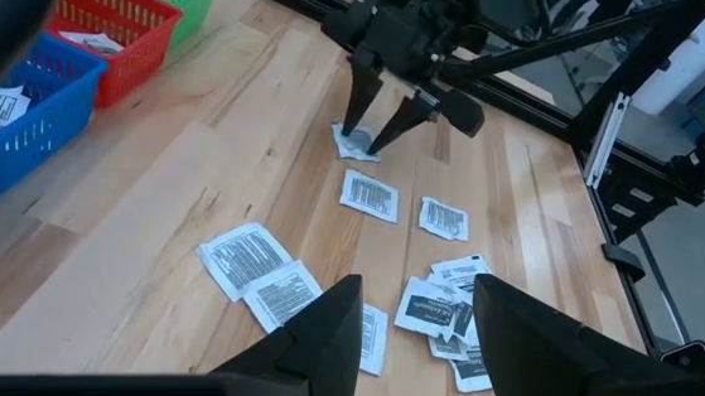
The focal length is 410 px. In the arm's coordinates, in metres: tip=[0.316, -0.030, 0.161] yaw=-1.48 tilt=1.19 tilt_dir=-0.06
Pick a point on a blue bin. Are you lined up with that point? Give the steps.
Blue bin: pixel (57, 73)
Spot straight below the gripper: below the image
Gap right in the image ~ -0.219 m
Gap up in the image ~ 0.221 m
Image right, in the arm's axes = (cos(yaw), sin(yaw)) = (cos(-1.48), sin(-1.48)) = (0.091, -0.996)
Image up, in the arm's axes = (-sin(yaw), cos(yaw)) = (0.996, 0.091)
Move = gap right * image right + gap up * image up = -0.219 * (0.091, -0.996) + 0.221 * (0.996, 0.091) = (0.200, 0.238) m
Target = tip + move = (0.316, -0.030) + (0.200, 0.238) = (0.516, 0.208) m
Length of the move = sqrt(0.200**2 + 0.238**2) = 0.311 m
Lined up (within 0.02 m)? 0.311 >= 0.02, so no
